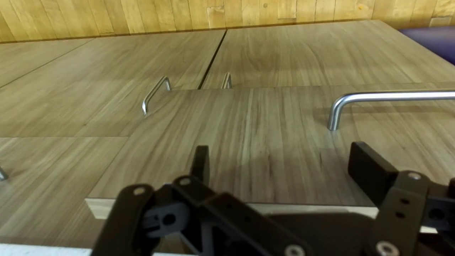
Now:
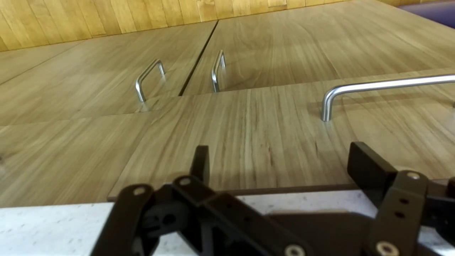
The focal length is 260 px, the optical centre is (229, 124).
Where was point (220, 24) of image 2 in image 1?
[229, 35]
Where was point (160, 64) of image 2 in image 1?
[166, 81]
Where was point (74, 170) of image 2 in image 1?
[79, 198]
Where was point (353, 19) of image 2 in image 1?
[360, 44]
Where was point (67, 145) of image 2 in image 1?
[73, 168]
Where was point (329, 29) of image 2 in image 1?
[336, 53]
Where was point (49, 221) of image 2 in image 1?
out of view
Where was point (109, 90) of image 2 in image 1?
[115, 103]
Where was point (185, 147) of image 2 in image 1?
hidden
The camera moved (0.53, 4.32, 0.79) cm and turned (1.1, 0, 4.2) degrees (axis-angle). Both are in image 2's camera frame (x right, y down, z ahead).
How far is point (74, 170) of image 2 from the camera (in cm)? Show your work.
In image 1: (79, 198)
Lens distortion: small
Corrected for the turn = (79, 198) rotated by (-1.1, 0, -4.2) degrees = (84, 214)
Parallax in y = 214 − 170 = 44 px
Pixels from centre = 214 − 124 = 90 px
Depth = (focal length × move down − pixels from centre × move ahead) / parallax = (260 × 4.32 − 90 × 0.79) / 44 = (1123.2 − 71.1) / 44 = 1052.1 / 44 = 23.9 cm
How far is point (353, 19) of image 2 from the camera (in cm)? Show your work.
In image 1: (360, 44)
Lens distortion: small
Corrected for the turn = (360, 44) rotated by (-1.1, 0, -4.2) degrees = (353, 40)
Parallax in y = 40 − 19 = 21 px
Pixels from centre = 40 − 124 = -84 px
Depth = (focal length × move down − pixels from centre × move ahead) / parallax = (260 × 4.32 − (-84) × 0.79) / 21 = (1123.2 − (-66.36)) / 21 = 1189.56 / 21 = 56.6 cm
